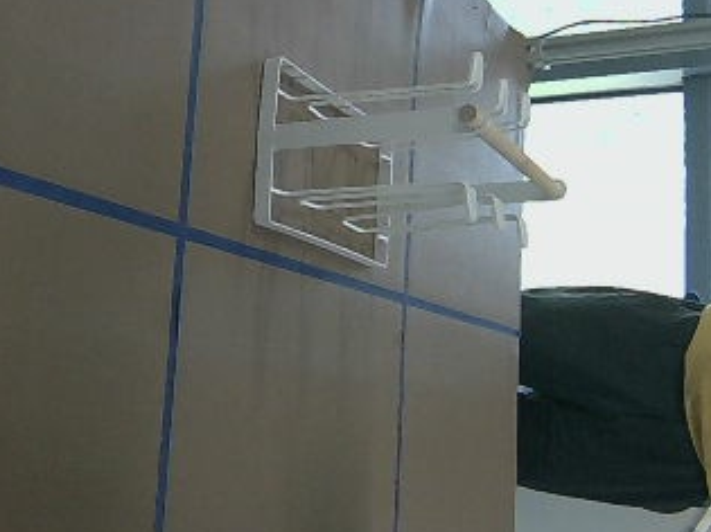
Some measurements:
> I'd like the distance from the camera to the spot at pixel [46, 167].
58.1 centimetres.
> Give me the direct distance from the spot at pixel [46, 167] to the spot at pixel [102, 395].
14.3 centimetres.
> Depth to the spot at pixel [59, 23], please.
59.2 centimetres.
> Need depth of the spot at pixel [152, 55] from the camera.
67.5 centimetres.
